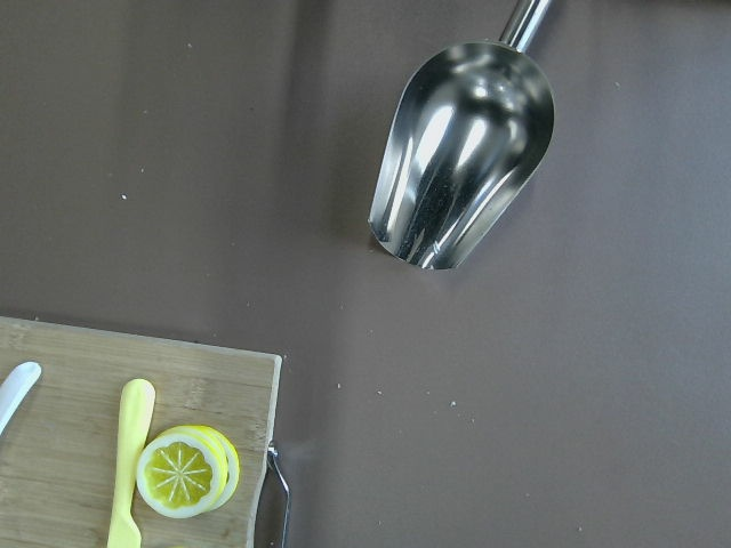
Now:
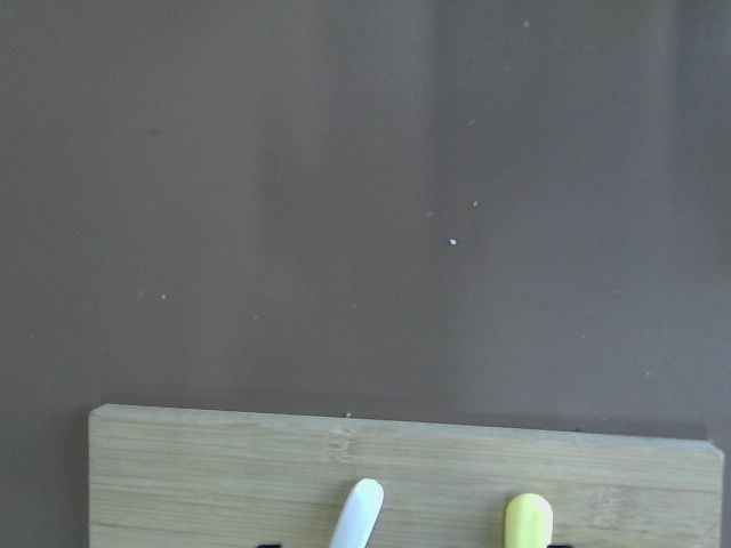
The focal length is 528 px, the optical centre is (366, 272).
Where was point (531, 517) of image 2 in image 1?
[136, 395]
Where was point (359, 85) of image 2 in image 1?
[70, 76]
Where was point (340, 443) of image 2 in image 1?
[17, 335]
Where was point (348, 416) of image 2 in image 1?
[36, 319]
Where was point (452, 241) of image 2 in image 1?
[124, 196]
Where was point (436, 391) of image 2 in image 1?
[101, 305]
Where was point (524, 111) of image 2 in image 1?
[181, 108]
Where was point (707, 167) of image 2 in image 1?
[299, 161]
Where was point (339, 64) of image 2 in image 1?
[58, 59]
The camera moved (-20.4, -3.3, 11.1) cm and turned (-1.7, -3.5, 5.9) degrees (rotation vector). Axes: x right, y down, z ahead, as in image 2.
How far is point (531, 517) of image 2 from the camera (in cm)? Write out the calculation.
In image 1: (136, 395)
Lens distortion: small
Without the rotation = (136, 395) rotated by (1.7, 3.5, -5.9) degrees = (187, 397)
Disparity in x = 187 - 531 = -344 px
Pixels from centre = 187 - 366 = -179 px
Depth = (focal length * move right - pixels from centre * move ahead) / disparity = (528 * (-20.4) - (-179) * 11.1) / (-344) = (-10771.2 - (-1986.9)) / (-344) = -8784.3 / (-344) = 25.5 cm
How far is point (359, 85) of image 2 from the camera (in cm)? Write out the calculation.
In image 1: (70, 76)
Lens distortion: small
Without the rotation = (70, 76) rotated by (1.7, 3.5, -5.9) degrees = (90, 94)
Disparity in x = 90 - 359 = -269 px
Pixels from centre = 90 - 366 = -276 px
Depth = (focal length * move right - pixels from centre * move ahead) / disparity = (528 * (-20.4) - (-276) * 11.1) / (-269) = (-10771.2 - (-3063.6)) / (-269) = -7707.6 / (-269) = 28.7 cm
